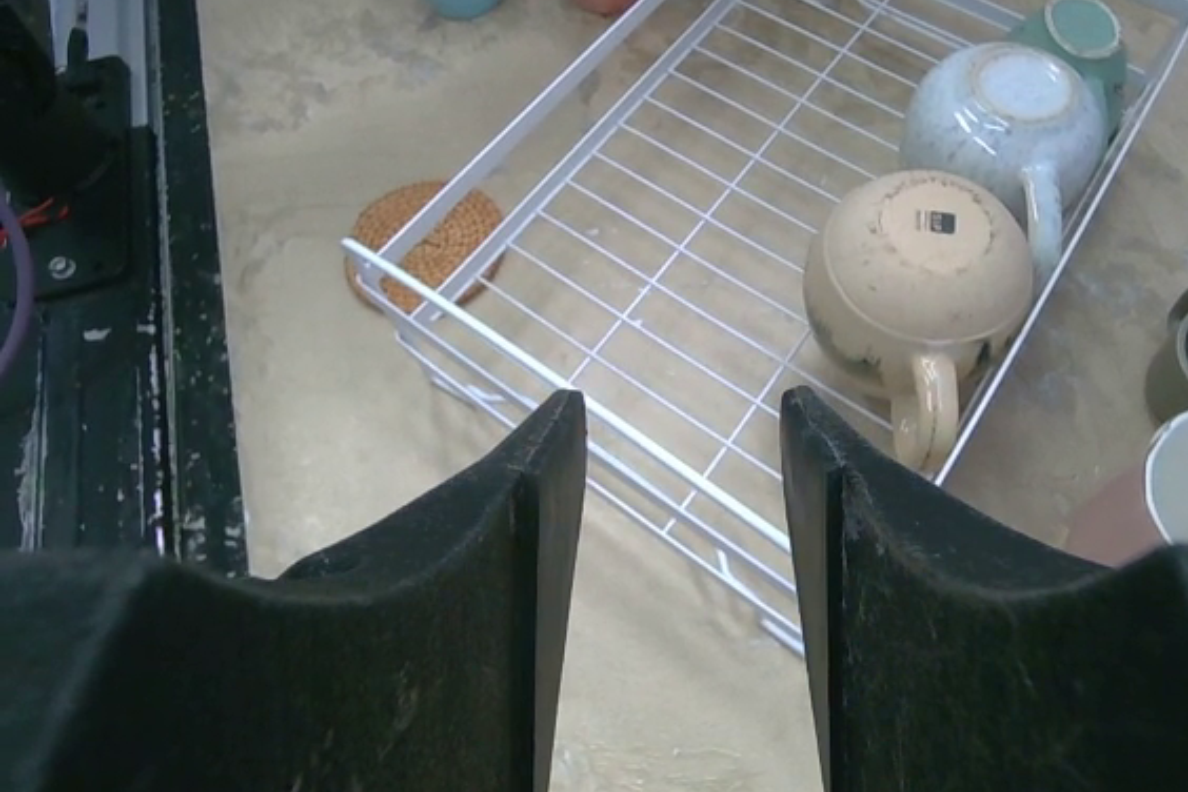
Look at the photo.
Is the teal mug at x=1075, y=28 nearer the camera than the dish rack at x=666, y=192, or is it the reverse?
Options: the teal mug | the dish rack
the teal mug
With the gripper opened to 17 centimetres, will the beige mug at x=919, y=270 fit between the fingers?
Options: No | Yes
Yes
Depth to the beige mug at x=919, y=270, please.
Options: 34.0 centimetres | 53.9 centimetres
34.0 centimetres
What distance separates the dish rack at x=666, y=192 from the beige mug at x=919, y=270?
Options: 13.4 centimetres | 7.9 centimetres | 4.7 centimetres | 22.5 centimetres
22.5 centimetres
